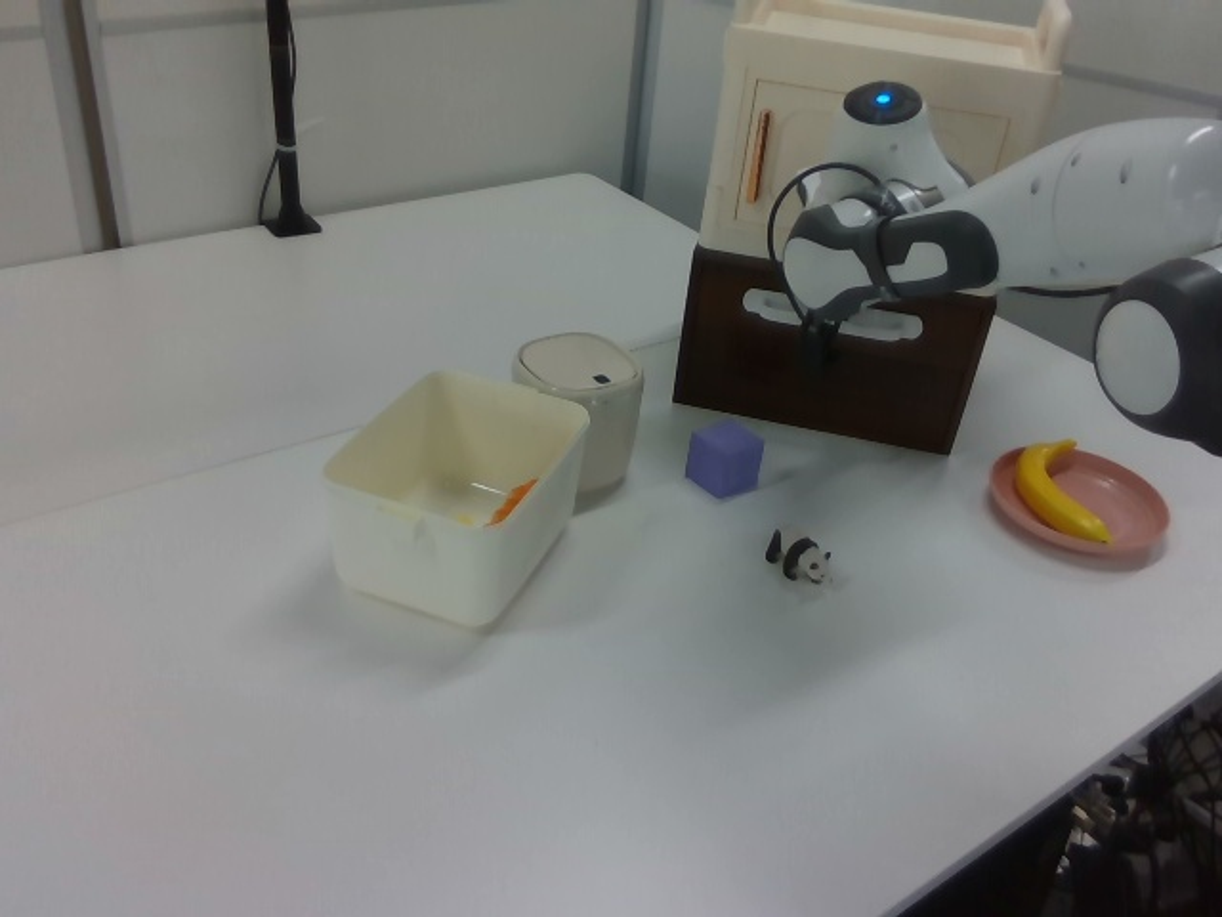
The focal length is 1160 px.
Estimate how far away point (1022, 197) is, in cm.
80.9
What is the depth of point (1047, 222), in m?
0.792
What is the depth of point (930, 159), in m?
1.010
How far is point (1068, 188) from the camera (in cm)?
77.3
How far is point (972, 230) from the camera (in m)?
0.834
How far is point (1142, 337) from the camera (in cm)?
65.7
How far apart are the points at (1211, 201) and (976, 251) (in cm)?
17.0
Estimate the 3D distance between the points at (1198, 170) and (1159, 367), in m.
0.136
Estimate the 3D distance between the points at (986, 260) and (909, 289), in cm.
8.3
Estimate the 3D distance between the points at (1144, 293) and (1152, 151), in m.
0.113
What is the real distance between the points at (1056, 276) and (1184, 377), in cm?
19.5
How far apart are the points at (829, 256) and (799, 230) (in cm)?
4.9
